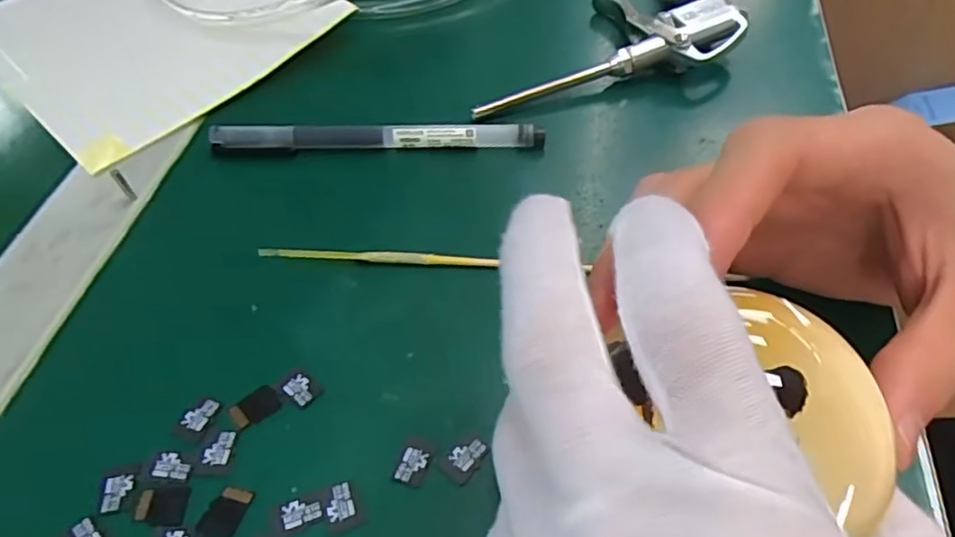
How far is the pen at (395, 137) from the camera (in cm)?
27.6
